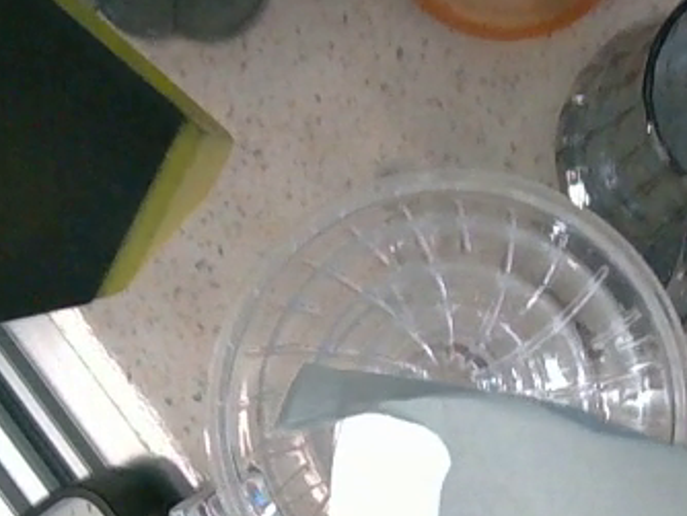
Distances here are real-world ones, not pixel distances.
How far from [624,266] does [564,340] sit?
0.081 feet

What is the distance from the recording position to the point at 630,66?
0.279 meters

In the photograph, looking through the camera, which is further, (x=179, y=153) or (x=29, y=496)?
(x=29, y=496)

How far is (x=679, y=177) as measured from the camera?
0.247m

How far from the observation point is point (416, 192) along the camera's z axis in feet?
0.568

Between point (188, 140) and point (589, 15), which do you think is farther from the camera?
point (589, 15)

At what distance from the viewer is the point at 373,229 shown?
17.7 centimetres

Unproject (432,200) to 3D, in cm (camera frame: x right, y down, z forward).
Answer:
(1.9, -1.2, 17.3)

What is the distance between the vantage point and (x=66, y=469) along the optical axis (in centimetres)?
35.8

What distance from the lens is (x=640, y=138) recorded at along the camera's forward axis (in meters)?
0.264

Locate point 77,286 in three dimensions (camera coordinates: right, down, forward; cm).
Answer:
(-4.3, 0.5, 13.5)

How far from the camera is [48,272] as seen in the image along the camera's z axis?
13.0 centimetres

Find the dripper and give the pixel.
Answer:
(443,290)

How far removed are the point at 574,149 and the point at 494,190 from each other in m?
0.157

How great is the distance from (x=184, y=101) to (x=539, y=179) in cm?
23.2

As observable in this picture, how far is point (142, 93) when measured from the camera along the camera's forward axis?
0.396ft

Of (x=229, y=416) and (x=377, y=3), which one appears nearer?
(x=229, y=416)

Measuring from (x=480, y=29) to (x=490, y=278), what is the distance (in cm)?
19.3
